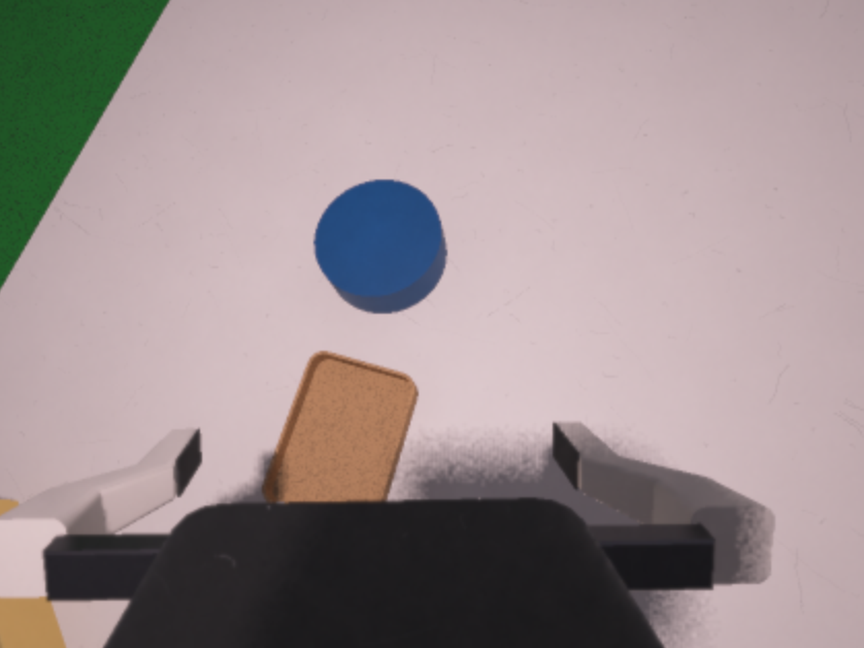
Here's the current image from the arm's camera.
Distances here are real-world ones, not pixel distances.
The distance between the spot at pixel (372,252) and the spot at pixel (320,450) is 8.9 centimeters.
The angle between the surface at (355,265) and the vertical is 90 degrees.
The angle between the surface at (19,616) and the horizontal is 90 degrees.
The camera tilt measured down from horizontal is 70 degrees.
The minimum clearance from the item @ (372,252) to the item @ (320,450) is 2.5 centimeters.
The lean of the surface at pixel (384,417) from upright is 90 degrees.
